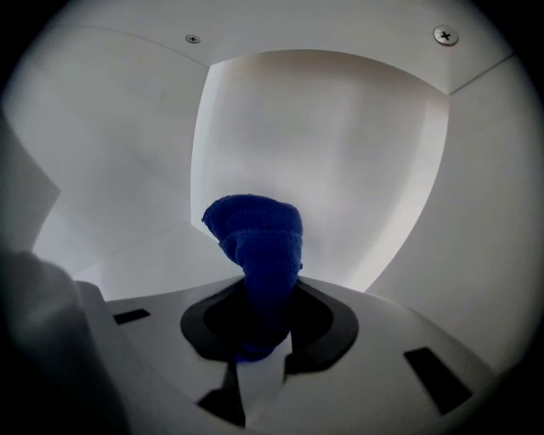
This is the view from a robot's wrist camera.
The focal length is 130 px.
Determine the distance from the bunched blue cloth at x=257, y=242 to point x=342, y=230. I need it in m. The distance is about 0.086 meters.
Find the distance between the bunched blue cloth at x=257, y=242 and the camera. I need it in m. About 0.081 meters.
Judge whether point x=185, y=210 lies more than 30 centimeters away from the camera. No
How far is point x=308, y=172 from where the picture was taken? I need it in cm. Approximately 11.5 centimeters.
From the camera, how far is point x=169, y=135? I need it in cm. It's 10.8 centimeters away.
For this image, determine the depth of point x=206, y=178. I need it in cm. It's about 16.1 centimeters away.
